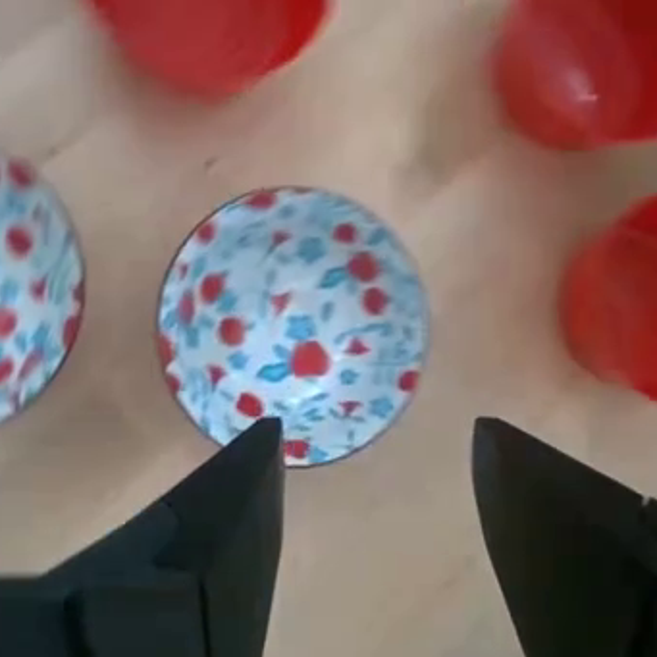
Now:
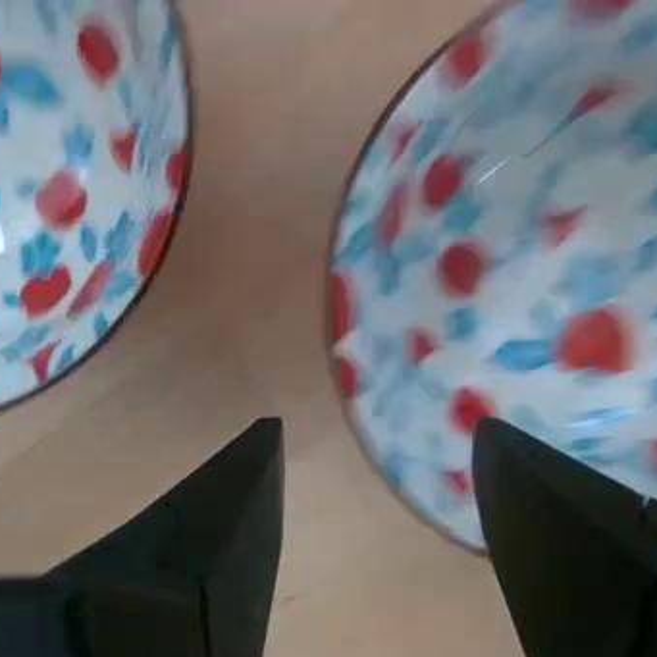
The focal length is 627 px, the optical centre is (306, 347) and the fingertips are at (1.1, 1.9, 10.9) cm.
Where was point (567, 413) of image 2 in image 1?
[302, 399]
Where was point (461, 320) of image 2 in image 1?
[237, 358]
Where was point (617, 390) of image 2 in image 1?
[324, 382]
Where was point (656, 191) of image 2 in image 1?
[321, 279]
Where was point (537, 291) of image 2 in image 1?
[275, 337]
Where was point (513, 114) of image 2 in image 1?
[241, 251]
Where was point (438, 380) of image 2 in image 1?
[229, 391]
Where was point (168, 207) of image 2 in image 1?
[74, 313]
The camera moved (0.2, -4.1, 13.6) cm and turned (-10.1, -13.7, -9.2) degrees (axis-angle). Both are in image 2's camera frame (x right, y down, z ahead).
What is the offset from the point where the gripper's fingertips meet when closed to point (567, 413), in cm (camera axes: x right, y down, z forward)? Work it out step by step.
Same point in image 1: (302, 399)
Lens distortion: small
Without the rotation = (302, 399) rotated by (10.1, 13.7, 9.2) degrees = (455, 299)
Parallax in y = 299 − 413 = -114 px
Pixels from centre = 299 − 347 = -48 px
Depth = (focal length × move down − pixels from centre × move ahead) ÷ parallax = (627 × (-4.1) − (-48) × 13.6) ÷ (-114) = (-2570.7 − (-652.8)) ÷ (-114) = -1917.9 ÷ (-114) = 16.8 cm
Right of the camera = (x − centre x) × depth ÷ focal length = (567 − 306) × 16.8 ÷ 627 = 7.0 cm
Down from the camera = (y − centre y) × depth ÷ focal length = (413 − 347) × 16.8 ÷ 627 = 1.8 cm
Offset = (right, down, depth) − fingertips = (7.0, 1.8, 16.8) − (1.1, 1.9, 10.9) = (5.9, -0.1, 5.9) cm
Between the fingers? no
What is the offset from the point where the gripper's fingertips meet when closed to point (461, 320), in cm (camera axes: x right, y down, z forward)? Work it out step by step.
Same point in image 1: (237, 358)
Lens distortion: small
Without the rotation = (237, 358) rotated by (10.1, 13.7, 9.2) degrees = (396, 247)
Parallax in y = 247 − 320 = -73 px
Pixels from centre = 247 − 347 = -100 px
Depth = (focal length × move down − pixels from centre × move ahead) ÷ parallax = (627 × (-4.1) − (-100) × 13.6) ÷ (-73) = (-2570.7 − (-1360)) ÷ (-73) = -1210.7 ÷ (-73) = 16.6 cm
Right of the camera = (x − centre x) × depth ÷ focal length = (461 − 306) × 16.6 ÷ 627 = 4.1 cm
Down from the camera = (y − centre y) × depth ÷ focal length = (320 − 347) × 16.6 ÷ 627 = -0.7 cm
Offset = (right, down, depth) − fingertips = (4.1, -0.7, 16.6) − (1.1, 1.9, 10.9) = (3.0, -2.6, 5.7) cm
Between the fingers? no
